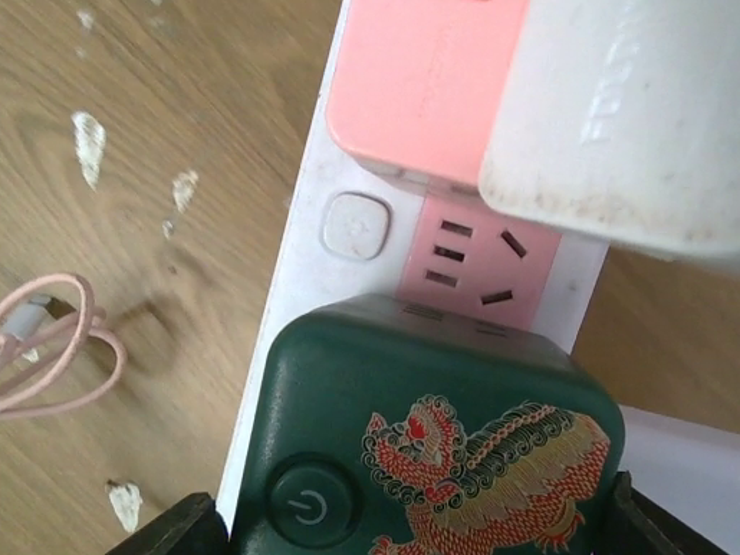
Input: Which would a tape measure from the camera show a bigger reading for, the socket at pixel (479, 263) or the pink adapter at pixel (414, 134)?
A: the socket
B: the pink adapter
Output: A
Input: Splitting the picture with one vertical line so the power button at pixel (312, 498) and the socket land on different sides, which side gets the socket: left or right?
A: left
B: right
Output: B
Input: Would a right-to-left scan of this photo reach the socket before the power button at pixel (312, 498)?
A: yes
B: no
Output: A
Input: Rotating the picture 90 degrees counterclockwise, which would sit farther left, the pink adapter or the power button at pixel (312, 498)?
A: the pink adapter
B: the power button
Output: A
